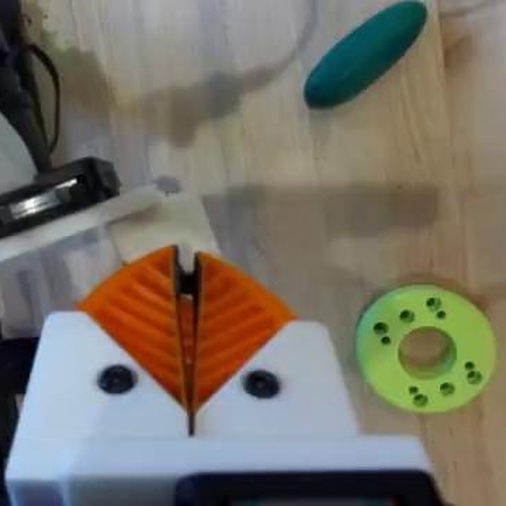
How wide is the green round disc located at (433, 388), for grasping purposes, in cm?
roughly 9.0 cm
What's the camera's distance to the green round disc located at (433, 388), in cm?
roughly 35.2 cm
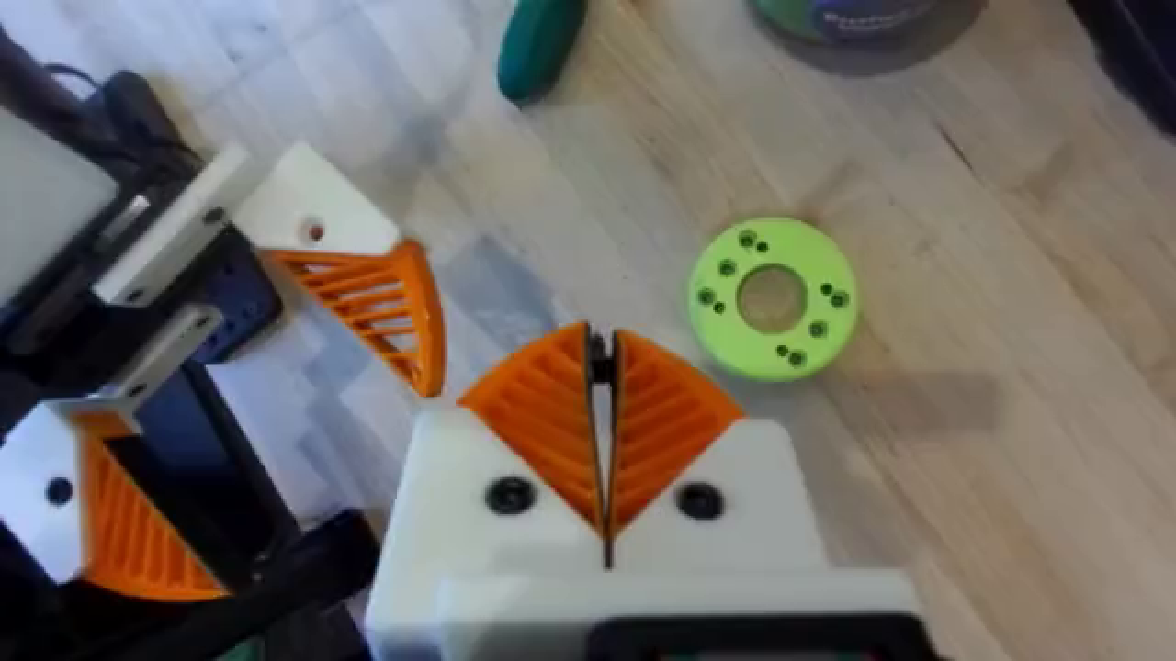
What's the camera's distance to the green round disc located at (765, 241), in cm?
roughly 36.3 cm
